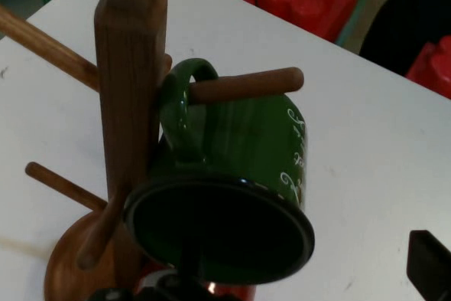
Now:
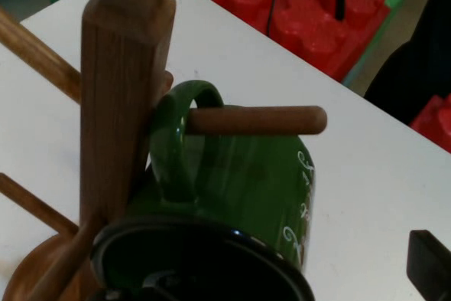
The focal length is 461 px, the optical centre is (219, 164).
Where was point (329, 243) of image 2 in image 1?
[335, 195]
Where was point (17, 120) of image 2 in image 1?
[32, 117]
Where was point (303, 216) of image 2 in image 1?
[297, 163]
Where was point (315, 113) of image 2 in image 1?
[293, 73]
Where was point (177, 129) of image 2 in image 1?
[181, 102]
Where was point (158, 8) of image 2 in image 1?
[153, 4]
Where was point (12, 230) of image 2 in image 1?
[44, 216]
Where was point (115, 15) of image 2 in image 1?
[120, 15]
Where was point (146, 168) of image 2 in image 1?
[159, 139]
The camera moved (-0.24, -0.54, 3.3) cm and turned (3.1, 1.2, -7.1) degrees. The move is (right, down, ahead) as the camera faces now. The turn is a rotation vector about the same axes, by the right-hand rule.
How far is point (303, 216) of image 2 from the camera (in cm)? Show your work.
Match in image 1: (297, 163)
Lens distortion: small
With the camera's turn undone = (297, 163) rotated by (-3.1, -1.2, 7.1) degrees = (285, 197)
Disparity in y = 197 - 216 = -19 px
Pixels from centre = 197 - 164 = 33 px
Depth = (focal length · move down - pixels from centre · move ahead) / disparity = (461 · (-0.54) - 33 · 3.3) / (-19) = (-248.94 - 108.9) / (-19) = -357.84 / (-19) = 18.8 cm
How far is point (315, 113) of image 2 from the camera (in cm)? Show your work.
Match in image 1: (293, 73)
Lens distortion: small
With the camera's turn undone = (293, 73) rotated by (-3.1, -1.2, 7.1) degrees = (292, 108)
Disparity in x = 292 - 315 = -23 px
Pixels from centre = 292 - 219 = 73 px
Depth = (focal length · move right - pixels from centre · move ahead) / disparity = (461 · (-0.24) - 73 · 3.3) / (-23) = (-110.64 - 240.9) / (-23) = -351.54 / (-23) = 15.3 cm
